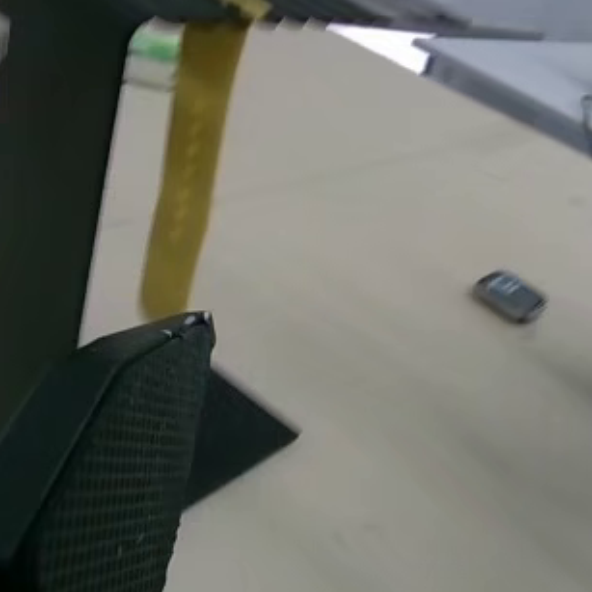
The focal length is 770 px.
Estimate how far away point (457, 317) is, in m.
0.427
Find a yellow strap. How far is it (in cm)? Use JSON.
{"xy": [211, 49], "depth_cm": 18.1}
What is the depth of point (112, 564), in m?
0.068
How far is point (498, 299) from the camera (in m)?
0.448
